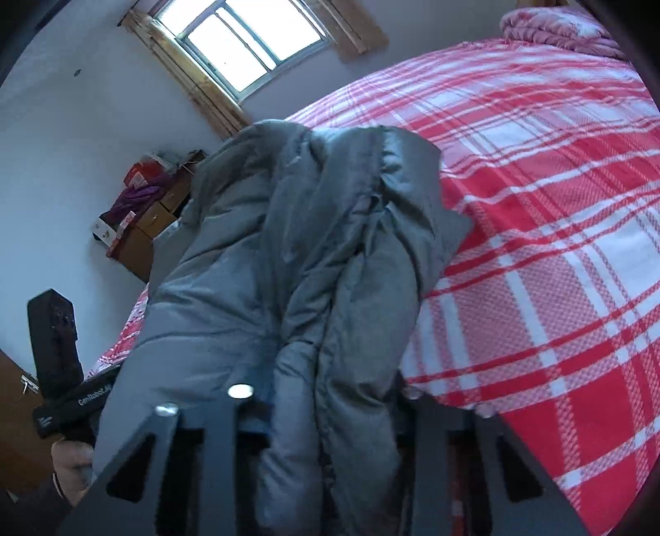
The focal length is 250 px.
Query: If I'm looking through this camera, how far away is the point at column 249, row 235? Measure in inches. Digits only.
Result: 5.9
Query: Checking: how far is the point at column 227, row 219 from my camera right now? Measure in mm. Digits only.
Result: 154
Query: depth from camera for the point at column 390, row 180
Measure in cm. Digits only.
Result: 11.8
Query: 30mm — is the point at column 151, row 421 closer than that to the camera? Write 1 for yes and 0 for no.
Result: 0
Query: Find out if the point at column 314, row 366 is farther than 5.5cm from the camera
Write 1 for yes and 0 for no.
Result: 1
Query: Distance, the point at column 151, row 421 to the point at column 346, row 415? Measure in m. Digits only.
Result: 0.069
